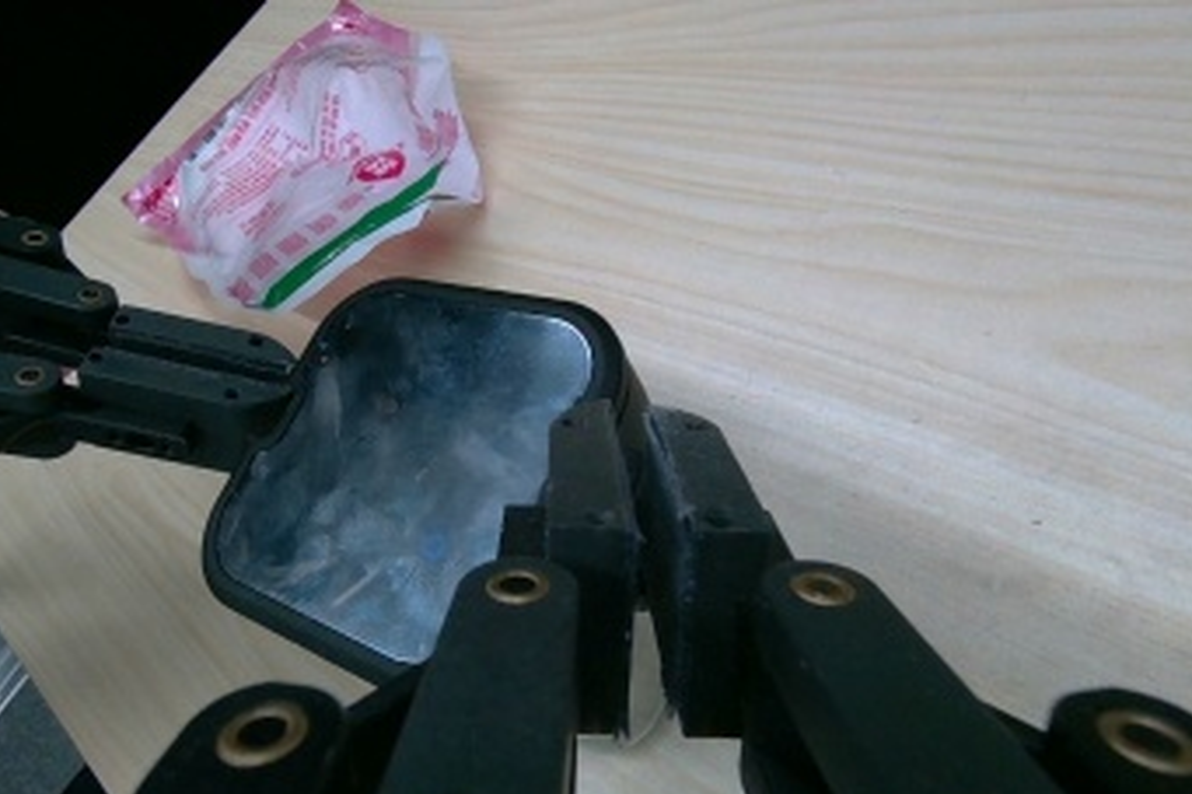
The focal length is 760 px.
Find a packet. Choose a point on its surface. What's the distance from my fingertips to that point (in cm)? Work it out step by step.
Where the fingertips would meet: pixel (621, 463), depth ≈ 11.2 cm
Packet: pixel (312, 169), depth ≈ 30.9 cm
Forward = object depth - fingertip depth = 30.9 - 11.2 = 19.7 cm
Right of the fingertips ≈ -11.0 cm
Down from the fingertips ≈ -10.8 cm
Distance = sqrt(forward^2 + right^2 + down^2) = sqrt(19.7^2 + (-11.0)^2 + (-10.8)^2) = 25.0 cm
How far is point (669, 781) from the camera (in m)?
0.176
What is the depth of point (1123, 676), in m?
0.152
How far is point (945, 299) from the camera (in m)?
0.206
